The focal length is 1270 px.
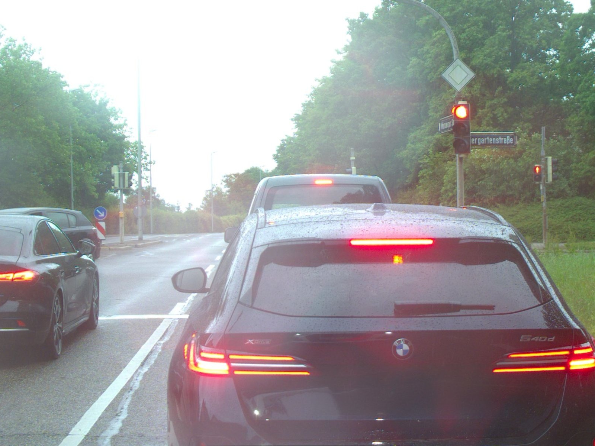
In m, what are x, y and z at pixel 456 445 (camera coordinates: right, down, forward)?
(0.59, 0.82, 4.76)

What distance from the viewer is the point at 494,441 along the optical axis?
4.81 metres

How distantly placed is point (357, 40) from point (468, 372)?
218ft

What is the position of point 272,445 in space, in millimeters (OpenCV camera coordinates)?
(-96, 835, 4823)

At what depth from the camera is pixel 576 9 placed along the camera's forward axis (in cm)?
6052

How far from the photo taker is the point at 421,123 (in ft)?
222

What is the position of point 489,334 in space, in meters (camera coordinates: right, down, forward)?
(0.73, 0.42, 4.84)

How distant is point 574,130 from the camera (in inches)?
2298

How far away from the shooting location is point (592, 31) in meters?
52.9

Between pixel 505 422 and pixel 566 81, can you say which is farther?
pixel 566 81

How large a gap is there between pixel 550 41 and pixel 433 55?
7.87 meters

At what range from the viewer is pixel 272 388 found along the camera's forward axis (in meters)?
4.80

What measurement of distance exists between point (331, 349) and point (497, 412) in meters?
0.67

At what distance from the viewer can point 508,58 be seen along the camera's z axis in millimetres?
59269

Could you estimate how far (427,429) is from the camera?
15.7 feet

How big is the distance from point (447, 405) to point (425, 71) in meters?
59.0

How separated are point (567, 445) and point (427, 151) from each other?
54.3 m

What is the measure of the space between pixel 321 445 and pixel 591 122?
50529 mm

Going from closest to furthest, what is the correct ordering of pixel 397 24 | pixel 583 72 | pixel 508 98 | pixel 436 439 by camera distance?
pixel 436 439, pixel 583 72, pixel 508 98, pixel 397 24

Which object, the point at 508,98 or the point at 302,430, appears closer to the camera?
the point at 302,430

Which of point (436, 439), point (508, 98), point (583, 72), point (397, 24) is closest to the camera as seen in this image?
point (436, 439)

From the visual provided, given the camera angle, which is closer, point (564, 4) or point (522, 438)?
point (522, 438)

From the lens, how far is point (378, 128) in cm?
6544
